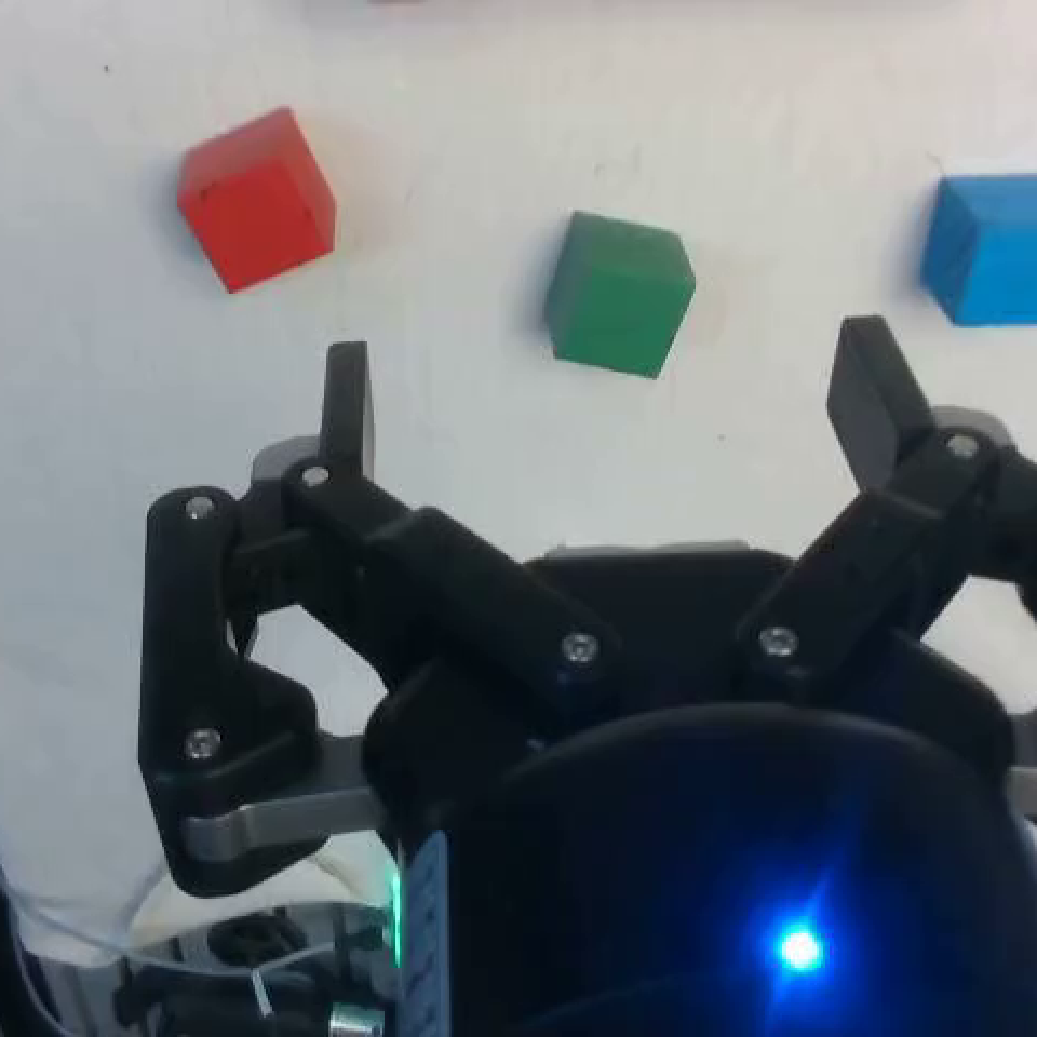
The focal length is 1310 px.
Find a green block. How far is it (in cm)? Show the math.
Location: (623, 290)
Edges: (605, 366), (636, 224)
Size in the image = √((636 - 605)² + (366 - 224)²) = 145 px
Real size ≈ 6.6 cm
Distance from the camera = focal length × real size / size in the image = 1310 × 6.6 / 145 = 59.6 cm
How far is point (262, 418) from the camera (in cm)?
66.2
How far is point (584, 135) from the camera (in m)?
0.571
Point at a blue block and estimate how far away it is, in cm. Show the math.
Location: (1001, 243)
Edges: (999, 176), (999, 325)
Size in the image = 325 - 176 = 149 px
Real size ≈ 6.6 cm
Distance from the camera = focal length × real size / size in the image = 1310 × 6.6 / 149 = 58.0 cm
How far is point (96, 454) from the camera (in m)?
0.676
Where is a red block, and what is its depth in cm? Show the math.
Location: (258, 204)
Edges: (227, 134), (286, 269)
Size in the image = √((286 - 227)² + (269 - 134)²) = 147 px
Real size ≈ 6.3 cm
Distance from the camera = focal length × real size / size in the image = 1310 × 6.3 / 147 = 56.1 cm
